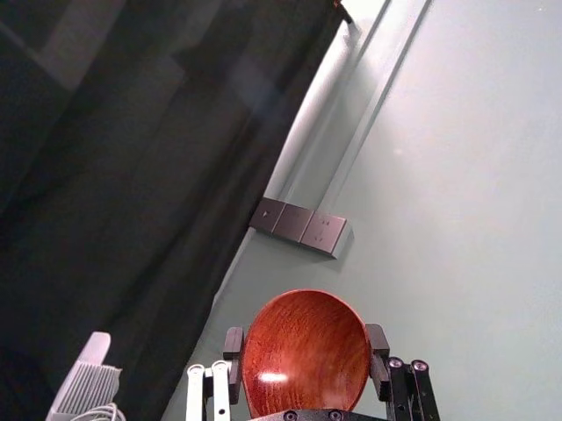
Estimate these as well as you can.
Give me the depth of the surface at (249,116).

35.8 inches

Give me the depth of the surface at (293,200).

36.3 inches

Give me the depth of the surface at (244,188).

36.0 inches

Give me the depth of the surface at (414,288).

26.1 inches

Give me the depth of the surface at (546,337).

20.9 inches

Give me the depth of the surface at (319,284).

30.4 inches

